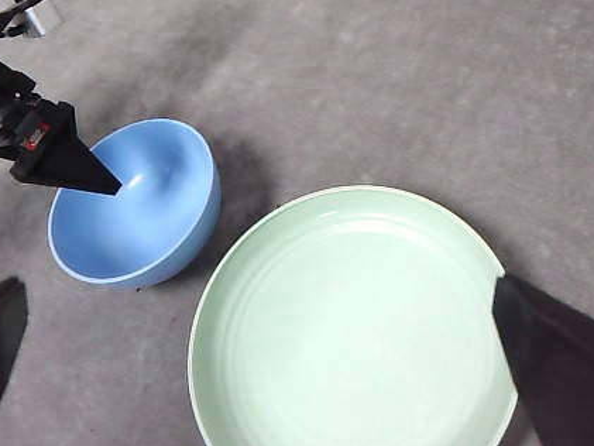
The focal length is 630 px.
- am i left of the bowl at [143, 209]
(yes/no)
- No
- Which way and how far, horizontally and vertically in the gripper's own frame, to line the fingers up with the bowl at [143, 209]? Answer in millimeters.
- Left: 92 mm and down: 158 mm.
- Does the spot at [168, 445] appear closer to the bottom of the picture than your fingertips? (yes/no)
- Yes.
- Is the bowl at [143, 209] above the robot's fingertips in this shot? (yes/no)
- Yes.
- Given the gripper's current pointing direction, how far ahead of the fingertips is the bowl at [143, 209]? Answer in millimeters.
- About 344 mm.
